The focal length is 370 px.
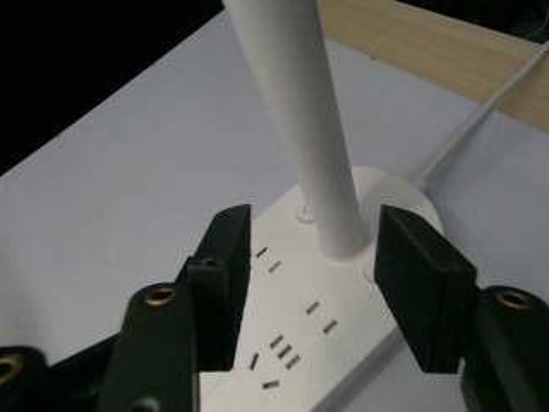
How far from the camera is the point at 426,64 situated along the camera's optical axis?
1.041 feet

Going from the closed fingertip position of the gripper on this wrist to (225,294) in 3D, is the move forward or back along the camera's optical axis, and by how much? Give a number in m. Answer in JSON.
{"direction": "back", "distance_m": 0.040}

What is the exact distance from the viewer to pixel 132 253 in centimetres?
27.8

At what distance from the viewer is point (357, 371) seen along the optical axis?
0.171 metres

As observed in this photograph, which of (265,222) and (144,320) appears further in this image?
(265,222)

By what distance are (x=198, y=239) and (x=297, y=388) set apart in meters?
0.132

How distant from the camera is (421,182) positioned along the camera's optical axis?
218mm

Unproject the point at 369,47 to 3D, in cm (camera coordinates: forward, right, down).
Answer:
(34.9, 8.9, -14.9)

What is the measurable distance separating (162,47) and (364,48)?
26.5 cm

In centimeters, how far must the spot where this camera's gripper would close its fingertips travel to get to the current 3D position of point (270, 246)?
10.1

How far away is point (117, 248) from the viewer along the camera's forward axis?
11.23 inches

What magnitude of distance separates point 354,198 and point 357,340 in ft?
0.217

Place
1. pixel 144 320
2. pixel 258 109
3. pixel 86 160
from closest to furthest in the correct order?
pixel 144 320, pixel 258 109, pixel 86 160

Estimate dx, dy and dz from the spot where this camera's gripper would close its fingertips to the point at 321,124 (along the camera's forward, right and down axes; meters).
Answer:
(0.007, 0.005, -0.033)

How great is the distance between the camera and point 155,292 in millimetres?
70

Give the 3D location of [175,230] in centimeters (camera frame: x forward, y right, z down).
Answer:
(27.7, -7.3, 1.8)

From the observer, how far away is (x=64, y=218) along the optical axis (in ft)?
1.052

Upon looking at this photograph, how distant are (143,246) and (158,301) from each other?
225 mm

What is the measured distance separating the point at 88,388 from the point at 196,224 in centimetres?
21.3

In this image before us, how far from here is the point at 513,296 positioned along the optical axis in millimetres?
67

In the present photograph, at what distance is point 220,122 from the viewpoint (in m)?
0.325

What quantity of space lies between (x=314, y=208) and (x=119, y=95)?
0.322 meters

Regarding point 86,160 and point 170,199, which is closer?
point 170,199

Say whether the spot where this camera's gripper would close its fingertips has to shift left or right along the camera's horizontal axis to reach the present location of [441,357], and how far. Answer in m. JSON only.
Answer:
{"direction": "right", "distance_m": 0.025}

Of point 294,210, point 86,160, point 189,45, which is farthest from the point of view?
point 189,45

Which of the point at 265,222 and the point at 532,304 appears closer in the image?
the point at 532,304

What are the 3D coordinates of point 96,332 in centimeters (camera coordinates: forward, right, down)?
(25.1, -12.0, 8.5)
